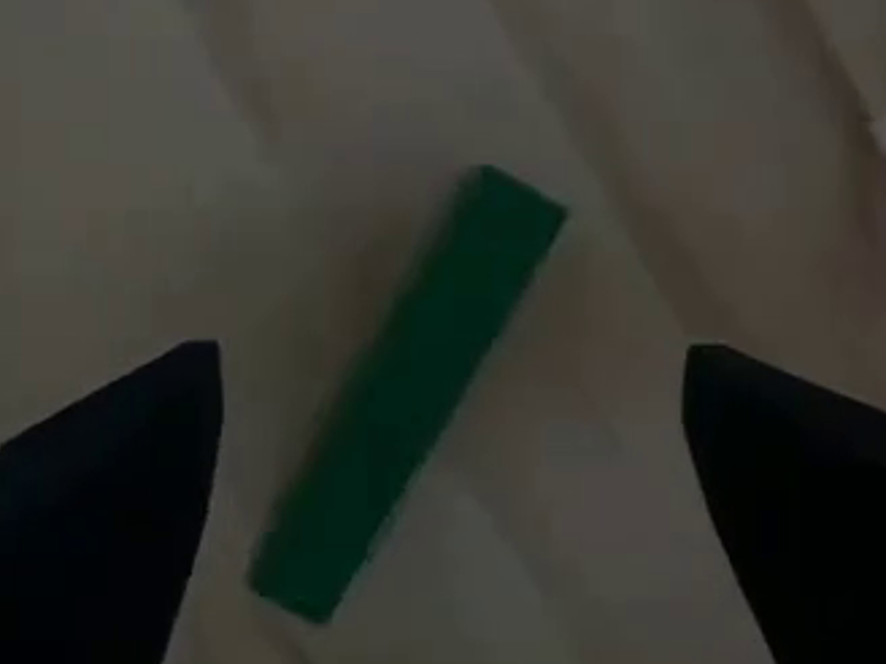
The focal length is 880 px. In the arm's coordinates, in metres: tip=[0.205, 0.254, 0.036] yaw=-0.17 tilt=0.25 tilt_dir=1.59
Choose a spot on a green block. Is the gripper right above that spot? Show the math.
Green block: pixel (460, 298)
Going straight down, the gripper lands at: (451, 320)
Error right in the picture ≈ 0.001 m
Error up in the picture ≈ 0.003 m
Picture right, in the arm's axes = (cos(yaw), sin(yaw)) = (cos(-0.17), sin(-0.17)) = (0.986, -0.169)
Picture up, in the arm's axes = (-sin(yaw), cos(yaw)) = (0.169, 0.986)
Move = error right × picture right + error up × picture up = 0.001 × (0.986, -0.169) + 0.003 × (0.169, 0.986) = (0.001, 0.003) m
New position = tip + move = (0.205, 0.254) + (0.001, 0.003) = (0.206, 0.257) m
Distance to move = √(0.001² + 0.003²) = 0.003 m
Lined up (within 0.02 m)? 0.003 < 0.02, so yes
